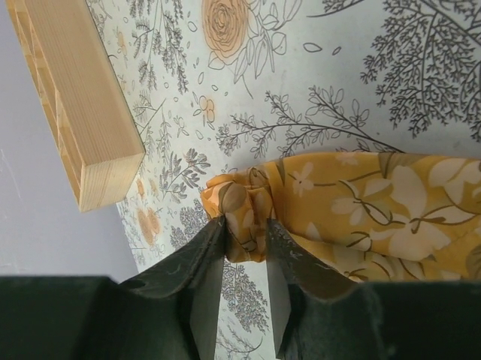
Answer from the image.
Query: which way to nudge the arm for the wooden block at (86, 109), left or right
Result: Left.
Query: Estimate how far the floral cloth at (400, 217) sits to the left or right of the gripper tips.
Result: Right: 2.0 in.
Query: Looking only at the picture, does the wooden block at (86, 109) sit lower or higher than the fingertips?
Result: Higher.
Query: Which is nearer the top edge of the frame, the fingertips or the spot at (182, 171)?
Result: The spot at (182, 171).
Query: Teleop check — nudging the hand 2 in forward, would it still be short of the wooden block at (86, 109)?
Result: Yes.
